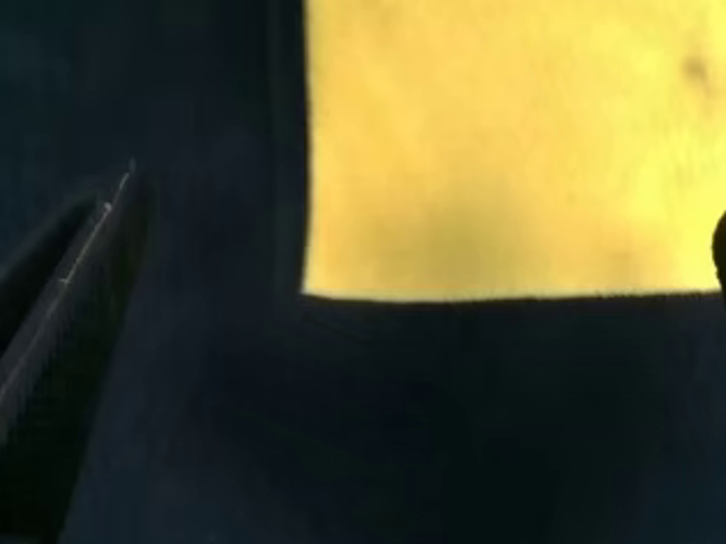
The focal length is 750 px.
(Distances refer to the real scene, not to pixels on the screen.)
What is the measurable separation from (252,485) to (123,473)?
33 millimetres

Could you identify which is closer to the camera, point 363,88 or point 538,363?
point 363,88

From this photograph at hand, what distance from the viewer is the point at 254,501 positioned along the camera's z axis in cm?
19.7

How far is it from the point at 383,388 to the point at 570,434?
0.194ft

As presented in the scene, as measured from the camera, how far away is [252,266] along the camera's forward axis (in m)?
0.19

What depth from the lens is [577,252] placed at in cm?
20.3

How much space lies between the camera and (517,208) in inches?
7.76

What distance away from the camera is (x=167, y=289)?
7.18 inches

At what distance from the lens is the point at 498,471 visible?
21.3 centimetres

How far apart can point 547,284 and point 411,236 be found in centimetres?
4.1

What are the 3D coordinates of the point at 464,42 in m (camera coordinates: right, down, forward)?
(0.025, -0.057, 0.187)

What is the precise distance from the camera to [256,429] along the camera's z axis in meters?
0.19

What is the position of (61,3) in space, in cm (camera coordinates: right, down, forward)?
(-6.7, -6.0, 16.5)

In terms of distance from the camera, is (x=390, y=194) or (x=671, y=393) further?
(x=671, y=393)

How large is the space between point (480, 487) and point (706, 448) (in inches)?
2.92

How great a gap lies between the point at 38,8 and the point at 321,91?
2.59 inches

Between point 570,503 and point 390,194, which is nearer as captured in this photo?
point 390,194

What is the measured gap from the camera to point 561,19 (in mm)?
192

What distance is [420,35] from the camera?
185mm

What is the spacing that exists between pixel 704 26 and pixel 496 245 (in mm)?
82

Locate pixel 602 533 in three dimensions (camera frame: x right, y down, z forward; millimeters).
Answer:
(73, 80, 225)
